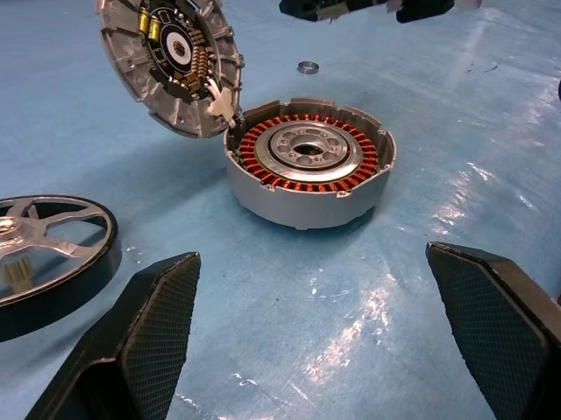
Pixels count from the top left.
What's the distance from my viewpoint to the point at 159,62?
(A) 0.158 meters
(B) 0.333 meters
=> (A) 0.158 meters
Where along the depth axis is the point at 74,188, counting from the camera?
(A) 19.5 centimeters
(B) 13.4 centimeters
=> (A) 19.5 centimeters
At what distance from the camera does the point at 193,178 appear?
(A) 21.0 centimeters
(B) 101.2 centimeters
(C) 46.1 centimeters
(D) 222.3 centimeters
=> (A) 21.0 centimeters
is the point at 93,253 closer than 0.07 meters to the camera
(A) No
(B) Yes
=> (A) No
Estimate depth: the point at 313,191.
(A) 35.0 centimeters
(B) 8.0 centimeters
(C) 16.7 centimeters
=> (C) 16.7 centimeters
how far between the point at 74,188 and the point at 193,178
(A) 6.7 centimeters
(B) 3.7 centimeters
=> (A) 6.7 centimeters
